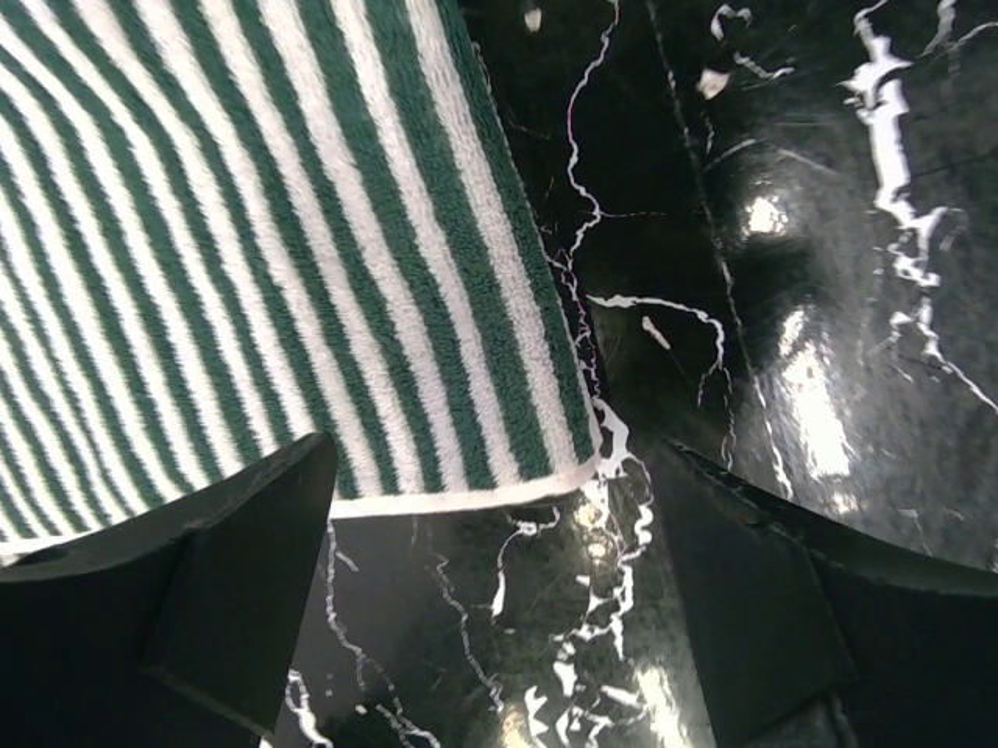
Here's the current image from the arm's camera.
Does the striped cloth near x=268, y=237 lie left or right of the jaws?
Left

From the fingertips, how far forward (along the gripper axis) is the striped cloth in centimeters?
6.3 centimetres

